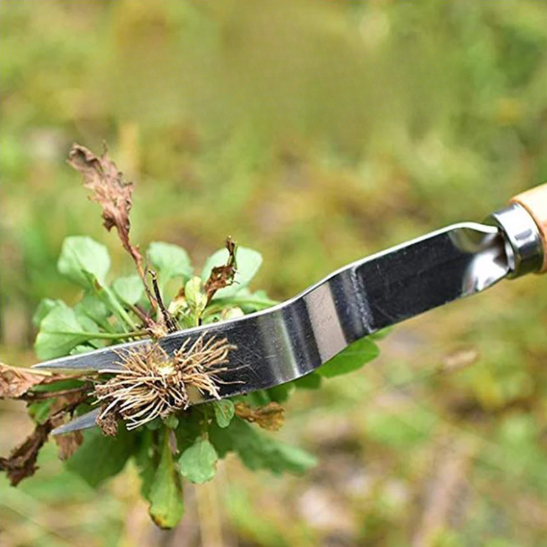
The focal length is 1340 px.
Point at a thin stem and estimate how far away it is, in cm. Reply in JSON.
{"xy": [105, 334], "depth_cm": 45.4}
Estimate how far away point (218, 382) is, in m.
0.43
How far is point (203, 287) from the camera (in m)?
0.45
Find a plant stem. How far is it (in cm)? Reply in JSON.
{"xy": [239, 302], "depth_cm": 47.0}
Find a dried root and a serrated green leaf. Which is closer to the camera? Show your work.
Dried root: at (162, 380), depth ≈ 42.4 cm
Serrated green leaf: at (259, 449), depth ≈ 49.9 cm
Compare the depths: 42.4 < 49.9
Answer: dried root
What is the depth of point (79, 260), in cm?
48.6
